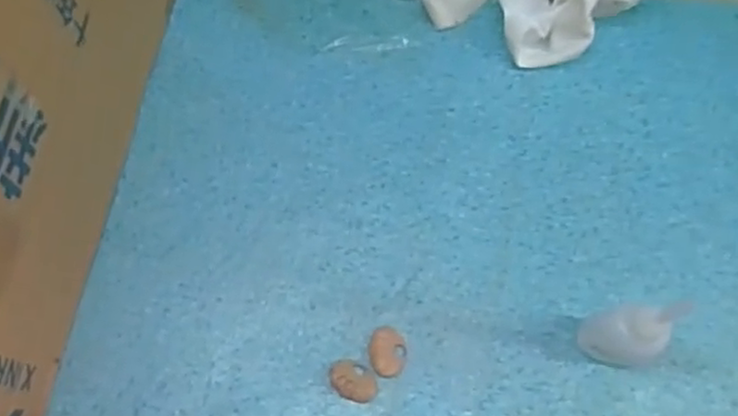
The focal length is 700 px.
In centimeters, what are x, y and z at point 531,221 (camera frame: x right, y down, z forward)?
(8.8, 0.8, 38.6)

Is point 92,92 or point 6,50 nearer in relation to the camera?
point 6,50

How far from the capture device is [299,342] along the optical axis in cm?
36.4

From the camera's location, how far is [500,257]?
379mm

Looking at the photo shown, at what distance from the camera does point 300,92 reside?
1.355 ft

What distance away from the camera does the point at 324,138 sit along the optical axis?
40.3 cm

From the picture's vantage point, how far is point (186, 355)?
0.360 meters

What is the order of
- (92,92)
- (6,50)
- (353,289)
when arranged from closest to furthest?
(6,50) → (92,92) → (353,289)

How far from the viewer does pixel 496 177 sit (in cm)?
39.4

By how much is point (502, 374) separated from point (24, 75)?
10.24 inches

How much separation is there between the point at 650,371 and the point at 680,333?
2.7cm

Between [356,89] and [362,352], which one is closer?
[362,352]

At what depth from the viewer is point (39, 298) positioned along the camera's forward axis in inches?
12.59

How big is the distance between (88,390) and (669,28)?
386mm

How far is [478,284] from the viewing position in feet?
1.227

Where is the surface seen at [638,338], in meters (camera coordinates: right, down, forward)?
(0.120, 0.058, 0.315)

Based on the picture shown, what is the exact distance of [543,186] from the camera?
0.392 m

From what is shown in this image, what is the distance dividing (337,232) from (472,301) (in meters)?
0.082

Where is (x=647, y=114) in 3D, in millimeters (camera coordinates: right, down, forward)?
(159, -53, 407)

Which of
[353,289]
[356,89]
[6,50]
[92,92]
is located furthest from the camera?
[356,89]

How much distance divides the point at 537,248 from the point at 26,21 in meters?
0.267

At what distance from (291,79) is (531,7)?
14.4 cm
